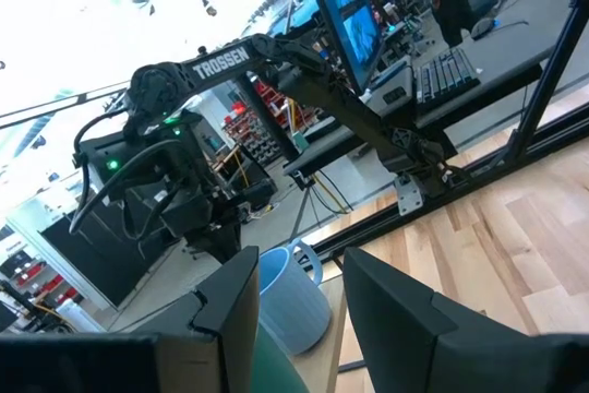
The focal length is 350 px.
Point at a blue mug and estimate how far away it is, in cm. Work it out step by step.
Location: (295, 307)
Edge pixels: (281, 248), (302, 352)
Apparent size = sqrt((302 - 281)**2 + (352 - 248)**2) = 106 px
Actual size ~ 11.1 cm
Distance = focal length * actual size / apparent size = 350 * 11.1 / 106 = 36.7 cm
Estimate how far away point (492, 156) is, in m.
0.678
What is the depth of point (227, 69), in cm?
49.2
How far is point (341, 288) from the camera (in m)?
0.430
